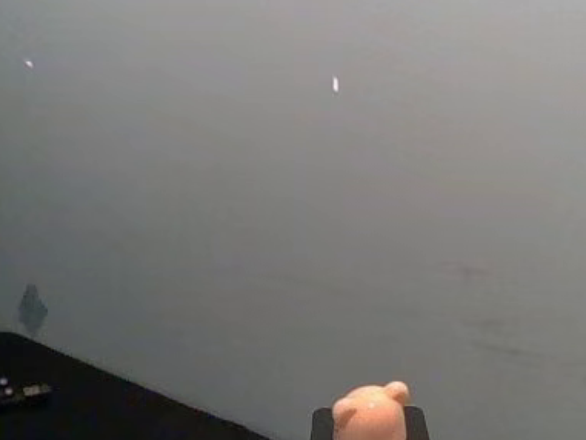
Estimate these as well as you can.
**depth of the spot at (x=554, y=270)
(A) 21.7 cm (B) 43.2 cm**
(B)

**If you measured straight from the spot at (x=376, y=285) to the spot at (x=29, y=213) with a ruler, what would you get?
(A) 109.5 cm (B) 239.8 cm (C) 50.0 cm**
(C)

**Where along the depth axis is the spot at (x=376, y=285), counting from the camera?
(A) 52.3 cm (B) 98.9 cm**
(A)

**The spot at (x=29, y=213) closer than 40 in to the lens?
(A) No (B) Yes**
(B)

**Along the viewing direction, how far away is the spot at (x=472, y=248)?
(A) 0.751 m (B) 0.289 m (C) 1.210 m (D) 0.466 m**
(D)

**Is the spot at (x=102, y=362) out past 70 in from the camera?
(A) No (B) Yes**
(A)

